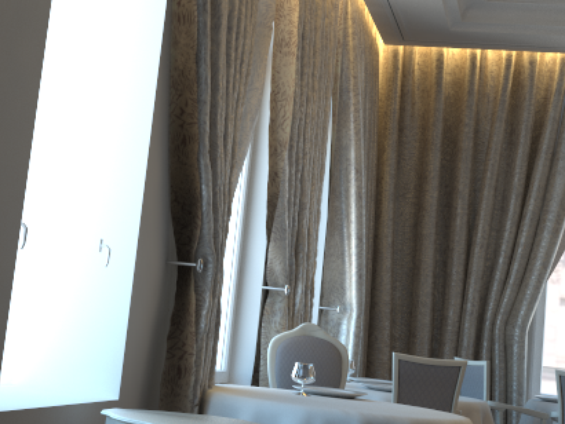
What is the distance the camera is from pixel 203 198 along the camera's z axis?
6120mm

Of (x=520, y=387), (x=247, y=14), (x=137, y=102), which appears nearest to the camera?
(x=137, y=102)

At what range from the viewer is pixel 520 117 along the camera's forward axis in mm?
11845

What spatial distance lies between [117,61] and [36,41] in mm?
1491

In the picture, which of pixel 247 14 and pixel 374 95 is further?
pixel 374 95

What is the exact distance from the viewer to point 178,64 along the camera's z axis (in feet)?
19.5

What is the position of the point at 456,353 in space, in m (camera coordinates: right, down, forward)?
(1.61, 1.30, 11.65)

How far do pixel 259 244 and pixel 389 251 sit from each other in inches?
139

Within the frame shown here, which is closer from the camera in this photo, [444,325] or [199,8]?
[199,8]

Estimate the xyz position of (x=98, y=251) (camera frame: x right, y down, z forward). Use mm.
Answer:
(-810, 172, 5366)

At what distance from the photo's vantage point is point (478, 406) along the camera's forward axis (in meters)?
8.66

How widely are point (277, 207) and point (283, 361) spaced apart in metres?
1.15

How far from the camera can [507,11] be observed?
11147 millimetres

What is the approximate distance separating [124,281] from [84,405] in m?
0.71

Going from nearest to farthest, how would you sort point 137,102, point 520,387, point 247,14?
point 137,102 → point 247,14 → point 520,387

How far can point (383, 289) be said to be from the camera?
11.8 meters

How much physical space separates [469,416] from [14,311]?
12.6ft

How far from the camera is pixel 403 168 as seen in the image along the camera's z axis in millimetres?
12185

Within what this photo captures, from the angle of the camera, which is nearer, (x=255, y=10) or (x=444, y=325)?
(x=255, y=10)

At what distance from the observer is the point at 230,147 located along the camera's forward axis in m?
6.51

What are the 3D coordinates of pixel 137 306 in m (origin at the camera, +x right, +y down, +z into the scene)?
(-0.69, 0.45, 5.83)

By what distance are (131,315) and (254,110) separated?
1.88 m

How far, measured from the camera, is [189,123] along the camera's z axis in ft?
19.7
